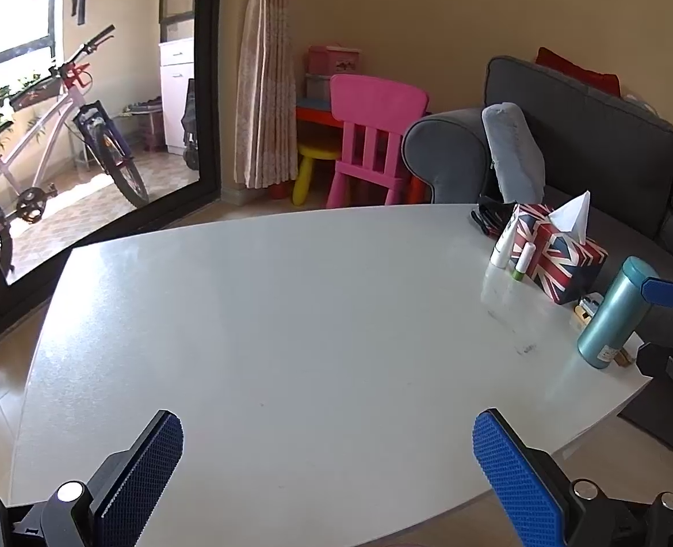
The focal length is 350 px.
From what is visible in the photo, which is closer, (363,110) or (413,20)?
(363,110)

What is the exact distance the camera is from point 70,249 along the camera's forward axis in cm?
111.8

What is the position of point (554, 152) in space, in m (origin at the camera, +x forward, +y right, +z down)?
(1.051, 0.778, -0.458)

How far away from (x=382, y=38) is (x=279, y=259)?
1.570m

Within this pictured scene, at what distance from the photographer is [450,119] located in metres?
0.790

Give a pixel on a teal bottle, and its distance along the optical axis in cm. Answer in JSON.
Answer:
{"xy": [612, 313], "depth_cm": 36.3}

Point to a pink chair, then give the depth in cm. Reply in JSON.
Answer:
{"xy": [374, 140], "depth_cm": 125.9}

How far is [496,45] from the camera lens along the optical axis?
1.246 m

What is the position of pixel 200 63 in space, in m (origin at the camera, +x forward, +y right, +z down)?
(1.252, -0.568, -0.924)

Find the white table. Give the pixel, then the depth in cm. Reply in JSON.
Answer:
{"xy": [301, 342], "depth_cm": 39.9}

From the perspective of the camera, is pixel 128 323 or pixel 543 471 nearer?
pixel 543 471

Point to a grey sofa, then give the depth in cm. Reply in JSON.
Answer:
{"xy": [612, 157], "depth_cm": 91.7}

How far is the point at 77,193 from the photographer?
1747 mm

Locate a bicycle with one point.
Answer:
[31, 205]

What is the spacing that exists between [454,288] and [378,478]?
0.316 m

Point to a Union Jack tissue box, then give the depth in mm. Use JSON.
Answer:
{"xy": [558, 258], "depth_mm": 495}

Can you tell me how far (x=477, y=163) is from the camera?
0.793m

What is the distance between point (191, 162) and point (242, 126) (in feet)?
2.204

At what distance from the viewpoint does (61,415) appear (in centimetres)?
27.5

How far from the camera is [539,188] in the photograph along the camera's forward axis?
761 mm

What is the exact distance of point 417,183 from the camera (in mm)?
1289

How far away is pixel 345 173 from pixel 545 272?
1000mm

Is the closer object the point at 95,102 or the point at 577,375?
the point at 577,375
